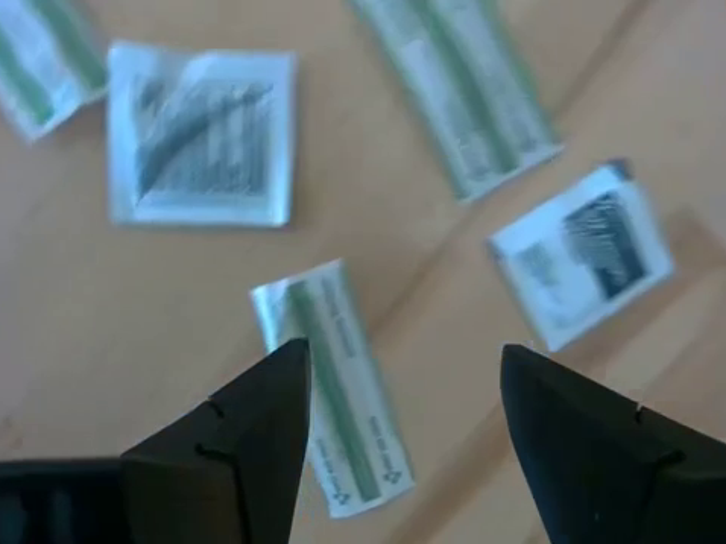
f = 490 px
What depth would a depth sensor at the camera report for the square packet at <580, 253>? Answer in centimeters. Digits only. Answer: 17.6
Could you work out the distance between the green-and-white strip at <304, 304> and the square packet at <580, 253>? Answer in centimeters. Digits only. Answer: 10.0
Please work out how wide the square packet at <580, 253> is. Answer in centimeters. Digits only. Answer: 5.8
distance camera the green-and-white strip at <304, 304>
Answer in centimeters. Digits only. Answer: 16.8
